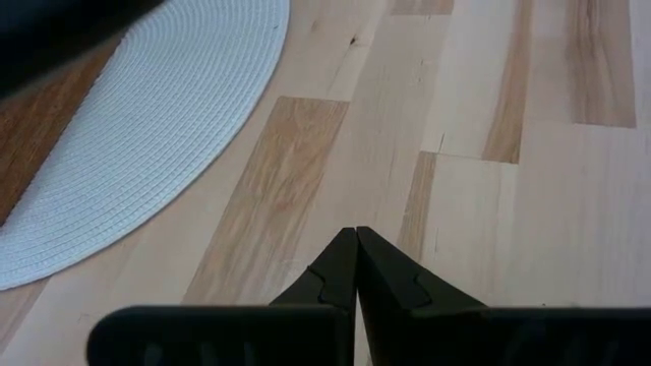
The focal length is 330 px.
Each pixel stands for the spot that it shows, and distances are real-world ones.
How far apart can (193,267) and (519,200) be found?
0.525 feet

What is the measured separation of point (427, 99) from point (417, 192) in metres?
0.058

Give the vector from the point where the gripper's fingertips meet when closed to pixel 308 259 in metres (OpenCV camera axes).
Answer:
(-0.019, 0.016, 0.047)

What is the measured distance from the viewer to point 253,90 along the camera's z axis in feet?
0.712

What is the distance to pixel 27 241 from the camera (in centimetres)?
20.1

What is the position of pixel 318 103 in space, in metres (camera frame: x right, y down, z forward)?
(-0.006, -0.050, 0.201)

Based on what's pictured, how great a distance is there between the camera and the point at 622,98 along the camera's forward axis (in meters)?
0.157

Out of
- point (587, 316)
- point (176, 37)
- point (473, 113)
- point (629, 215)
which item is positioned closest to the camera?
point (587, 316)

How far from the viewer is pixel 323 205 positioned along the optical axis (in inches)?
6.61

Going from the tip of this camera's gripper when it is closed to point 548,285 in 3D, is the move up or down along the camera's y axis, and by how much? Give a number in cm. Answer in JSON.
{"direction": "down", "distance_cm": 2.0}

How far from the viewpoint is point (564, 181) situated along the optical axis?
14.6 centimetres

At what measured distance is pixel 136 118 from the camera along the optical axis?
0.232m

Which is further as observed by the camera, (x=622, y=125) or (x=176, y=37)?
(x=176, y=37)

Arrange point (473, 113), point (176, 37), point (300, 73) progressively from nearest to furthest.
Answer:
point (473, 113)
point (300, 73)
point (176, 37)

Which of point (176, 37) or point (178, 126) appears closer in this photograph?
point (178, 126)

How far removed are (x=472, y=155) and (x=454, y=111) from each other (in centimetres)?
2.9

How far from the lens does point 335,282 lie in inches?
2.69

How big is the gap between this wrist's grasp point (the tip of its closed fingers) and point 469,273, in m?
0.059

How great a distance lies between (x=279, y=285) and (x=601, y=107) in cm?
17.7

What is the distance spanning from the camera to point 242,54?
0.775 ft

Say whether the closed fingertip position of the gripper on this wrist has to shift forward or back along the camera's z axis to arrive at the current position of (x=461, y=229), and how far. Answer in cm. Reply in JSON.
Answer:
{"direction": "forward", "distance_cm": 3.7}

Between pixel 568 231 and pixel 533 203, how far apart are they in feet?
0.055

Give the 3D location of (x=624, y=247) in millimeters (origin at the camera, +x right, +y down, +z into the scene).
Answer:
(117, 24, 129)

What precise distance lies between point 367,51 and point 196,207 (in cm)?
14.2

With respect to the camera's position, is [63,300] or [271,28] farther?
[271,28]

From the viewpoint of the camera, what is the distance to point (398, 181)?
165 millimetres

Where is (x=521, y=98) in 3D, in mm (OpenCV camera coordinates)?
(101, -46, 170)
